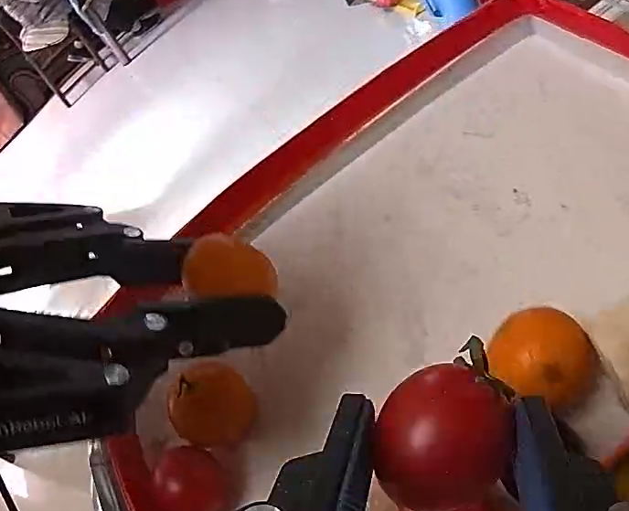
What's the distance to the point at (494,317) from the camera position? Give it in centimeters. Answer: ~20.6 cm
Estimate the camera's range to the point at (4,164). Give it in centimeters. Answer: ~352.5 cm
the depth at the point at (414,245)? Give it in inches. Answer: ~9.5 in
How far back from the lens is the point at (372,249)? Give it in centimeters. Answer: ~25.3 cm
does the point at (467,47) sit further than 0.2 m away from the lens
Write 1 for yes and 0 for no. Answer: 1
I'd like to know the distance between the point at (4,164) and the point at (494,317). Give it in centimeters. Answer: ~409.4 cm
